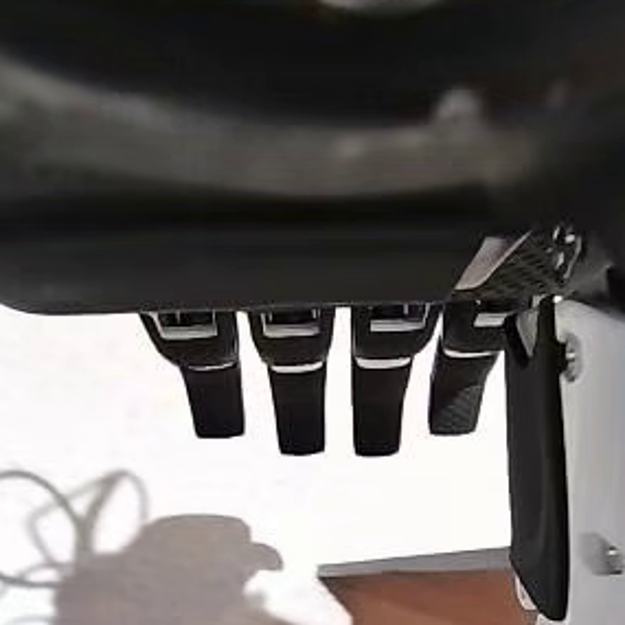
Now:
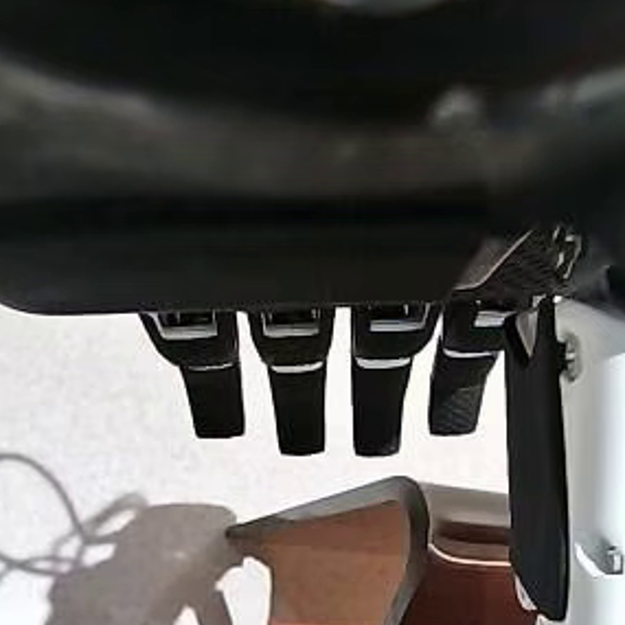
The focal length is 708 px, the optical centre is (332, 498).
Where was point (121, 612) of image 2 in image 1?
out of view
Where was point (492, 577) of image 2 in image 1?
out of view
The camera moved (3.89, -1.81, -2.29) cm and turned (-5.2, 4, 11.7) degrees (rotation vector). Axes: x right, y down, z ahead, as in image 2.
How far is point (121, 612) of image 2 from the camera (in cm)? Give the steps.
In image 1: out of view, so can't triangulate
Depth ≈ 53.5 cm
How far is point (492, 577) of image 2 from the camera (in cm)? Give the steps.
In image 1: out of view, so can't triangulate
Depth ≈ 25.4 cm
